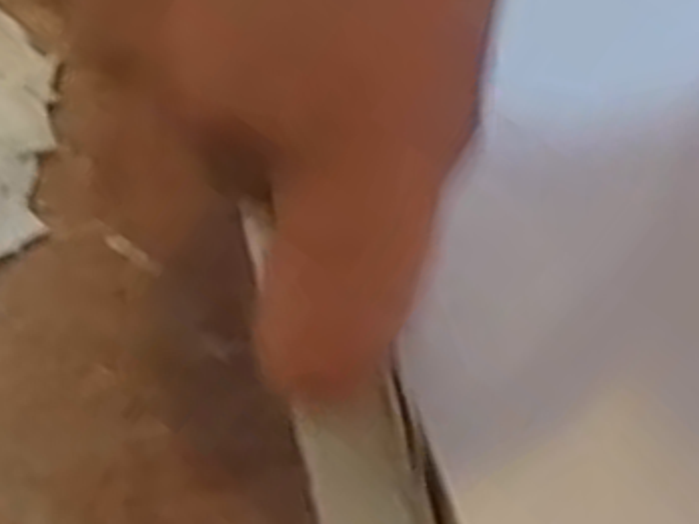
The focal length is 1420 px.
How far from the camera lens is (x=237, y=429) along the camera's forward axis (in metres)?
0.262

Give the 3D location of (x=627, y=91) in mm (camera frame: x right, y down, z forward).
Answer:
(53, -33, 288)

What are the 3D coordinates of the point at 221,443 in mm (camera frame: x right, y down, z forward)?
(-24, 33, 259)

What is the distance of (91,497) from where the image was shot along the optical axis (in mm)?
248

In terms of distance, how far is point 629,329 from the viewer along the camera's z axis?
25.8cm

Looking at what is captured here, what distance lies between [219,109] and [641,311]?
0.296 ft

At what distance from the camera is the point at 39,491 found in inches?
9.76

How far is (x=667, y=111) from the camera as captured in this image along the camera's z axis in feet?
0.942

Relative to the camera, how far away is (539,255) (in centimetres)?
26.3

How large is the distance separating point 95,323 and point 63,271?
0.015 metres

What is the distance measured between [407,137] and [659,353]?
6.7cm

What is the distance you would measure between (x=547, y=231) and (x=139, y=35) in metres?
0.090

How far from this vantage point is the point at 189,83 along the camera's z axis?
0.213 metres

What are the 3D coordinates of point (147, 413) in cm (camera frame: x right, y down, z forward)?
(-3.8, 2.8, 26.2)

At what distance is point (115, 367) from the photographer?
270 mm

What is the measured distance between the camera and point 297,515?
0.820 ft
